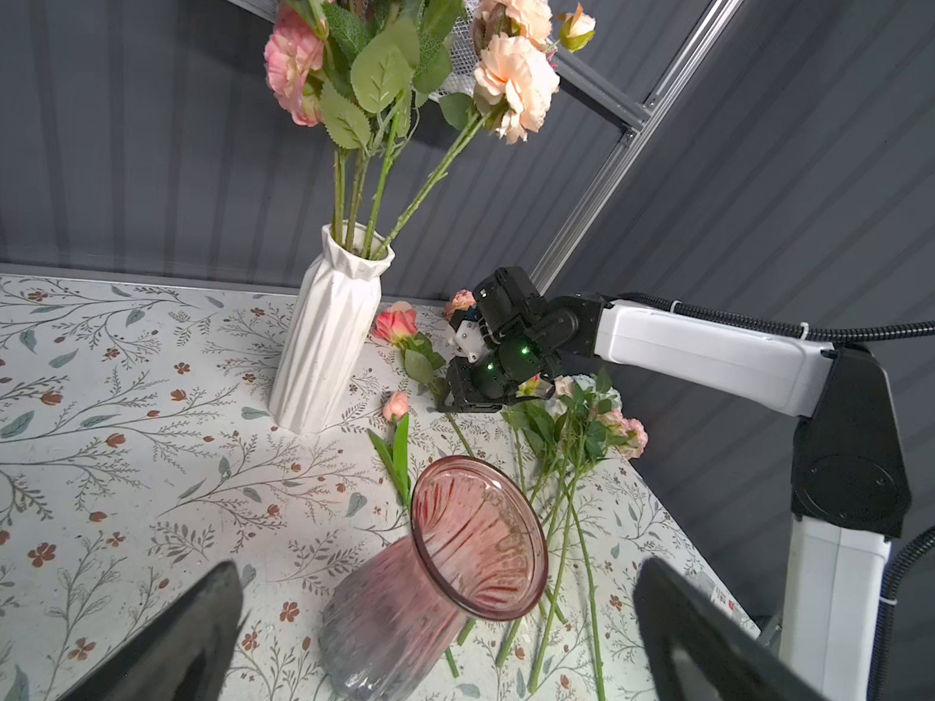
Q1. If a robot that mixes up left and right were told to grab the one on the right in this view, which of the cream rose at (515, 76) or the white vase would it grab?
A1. the white vase

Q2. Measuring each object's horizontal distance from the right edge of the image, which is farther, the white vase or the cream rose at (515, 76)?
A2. the white vase

